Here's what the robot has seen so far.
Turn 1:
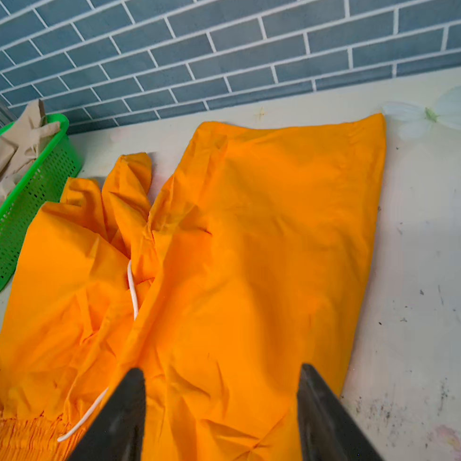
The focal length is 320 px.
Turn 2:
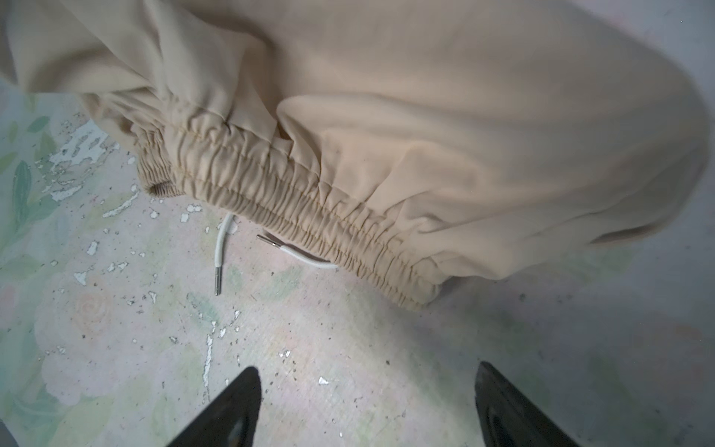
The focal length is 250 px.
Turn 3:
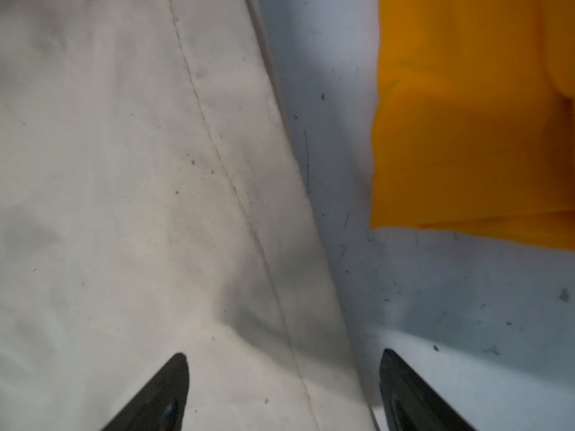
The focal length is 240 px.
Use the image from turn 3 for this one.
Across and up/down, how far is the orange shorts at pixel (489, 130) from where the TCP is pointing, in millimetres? 73 to the right / 76 up
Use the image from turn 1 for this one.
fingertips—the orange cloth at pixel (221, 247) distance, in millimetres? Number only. 282
